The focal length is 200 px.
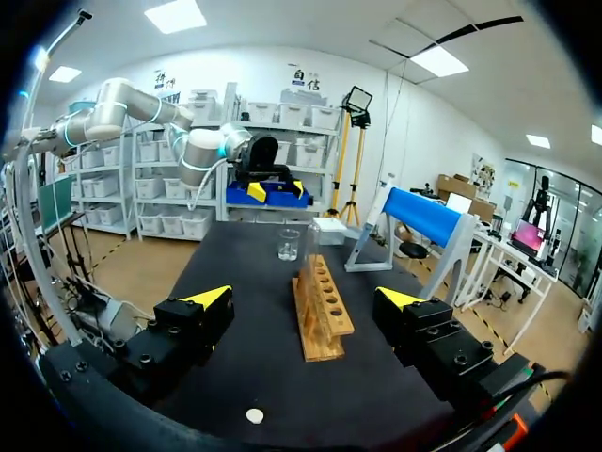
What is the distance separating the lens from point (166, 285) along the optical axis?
1.321m

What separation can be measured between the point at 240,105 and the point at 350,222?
1.953 m

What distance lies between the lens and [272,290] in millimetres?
461

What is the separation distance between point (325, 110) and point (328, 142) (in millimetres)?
408

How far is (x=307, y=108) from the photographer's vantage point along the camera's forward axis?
1.813 m

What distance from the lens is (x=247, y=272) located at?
51.8 cm

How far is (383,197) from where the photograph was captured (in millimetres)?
480

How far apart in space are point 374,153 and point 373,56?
141.8cm

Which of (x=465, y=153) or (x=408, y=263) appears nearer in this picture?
(x=408, y=263)

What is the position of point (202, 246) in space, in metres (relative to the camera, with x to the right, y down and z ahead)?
(-0.351, 0.087, 0.615)

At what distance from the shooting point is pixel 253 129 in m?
2.049

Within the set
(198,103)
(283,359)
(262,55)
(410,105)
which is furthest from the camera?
(410,105)

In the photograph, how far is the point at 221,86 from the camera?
1.935m

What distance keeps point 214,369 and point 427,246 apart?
8.420 feet

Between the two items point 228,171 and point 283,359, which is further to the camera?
point 228,171

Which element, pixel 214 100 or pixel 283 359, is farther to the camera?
pixel 214 100

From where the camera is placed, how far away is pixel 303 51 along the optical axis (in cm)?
193.3

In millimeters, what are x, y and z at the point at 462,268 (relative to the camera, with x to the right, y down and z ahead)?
(294, 90, 277)

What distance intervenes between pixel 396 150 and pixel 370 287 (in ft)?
8.864

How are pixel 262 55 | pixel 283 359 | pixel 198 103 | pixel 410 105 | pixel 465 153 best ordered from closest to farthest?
pixel 283 359, pixel 198 103, pixel 262 55, pixel 410 105, pixel 465 153

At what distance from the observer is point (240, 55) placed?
1820mm

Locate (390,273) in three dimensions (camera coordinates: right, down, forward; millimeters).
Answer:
(273, 168, 575)

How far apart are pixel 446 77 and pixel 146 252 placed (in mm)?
4445
